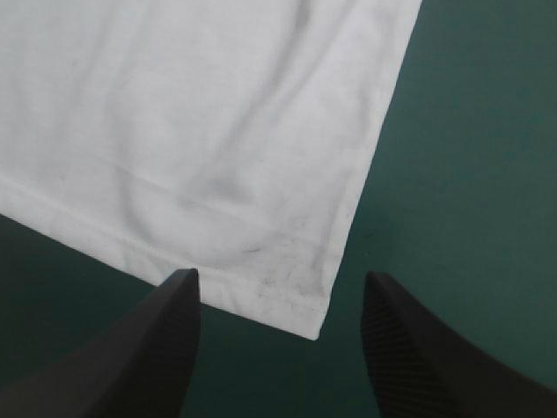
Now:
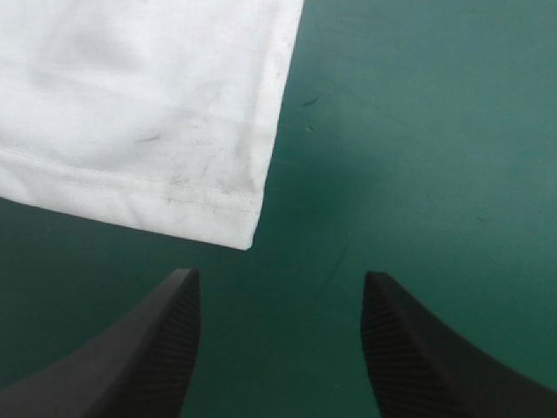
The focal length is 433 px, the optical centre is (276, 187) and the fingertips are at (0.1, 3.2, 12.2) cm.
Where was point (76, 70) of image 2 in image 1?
[210, 200]
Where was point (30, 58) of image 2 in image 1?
[181, 190]
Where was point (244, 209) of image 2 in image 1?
[314, 309]
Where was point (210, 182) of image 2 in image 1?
[291, 285]
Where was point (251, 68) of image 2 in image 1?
[328, 209]
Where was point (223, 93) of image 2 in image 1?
[307, 224]
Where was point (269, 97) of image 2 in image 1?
[340, 229]
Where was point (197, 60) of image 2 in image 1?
[292, 201]
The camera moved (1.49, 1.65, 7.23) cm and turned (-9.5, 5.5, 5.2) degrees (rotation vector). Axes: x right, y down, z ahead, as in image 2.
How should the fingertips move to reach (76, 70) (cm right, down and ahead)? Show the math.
Same point in image 1: (210, 200)
Lens distortion: small
Without the rotation = (210, 200) rotated by (9.5, -5.5, -5.2) degrees = (164, 135)
Shift in x = 164 − 76 = 88 px
Pixels from centre = 164 − 276 = -112 px
Depth = (focal length × move right − pixels from centre × move ahead) ÷ shift = (433 × 1.49 − (-112) × 7.23) ÷ 88 = (645.17 − (-809.76)) ÷ 88 = 1454.93 ÷ 88 = 16.5 cm
Right of the camera = (x − centre x) × depth ÷ focal length = (76 − 276) × 16.5 ÷ 433 = -7.6 cm
Down from the camera = (y − centre y) × depth ÷ focal length = (70 − 187) × 16.5 ÷ 433 = -4.5 cm
Offset = (right, down, depth) − fingertips = (-7.6, -4.5, 16.5) − (0.1, 3.2, 12.2) = (-7.7, -7.7, 4.3) cm
Between the fingers? no
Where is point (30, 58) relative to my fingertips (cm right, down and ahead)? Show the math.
Same point in image 1: (181, 190)
Lens distortion: small
Without the rotation = (181, 190) rotated by (9.5, -5.5, -5.2) degrees = (132, 128)
Shift in x = 132 − 30 = 102 px
Pixels from centre = 132 − 276 = -144 px
Depth = (focal length × move right − pixels from centre × move ahead) ÷ shift = (433 × 1.49 − (-144) × 7.23) ÷ 102 = (645.17 − (-1041.12)) ÷ 102 = 1686.29 ÷ 102 = 16.5 cm
Right of the camera = (x − centre x) × depth ÷ focal length = (30 − 276) × 16.5 ÷ 433 = -9.4 cm
Down from the camera = (y − centre y) × depth ÷ focal length = (58 − 187) × 16.5 ÷ 433 = -4.9 cm
Offset = (right, down, depth) − fingertips = (-9.4, -4.9, 16.5) − (0.1, 3.2, 12.2) = (-9.5, -8.1, 4.3) cm
Between the fingers? no
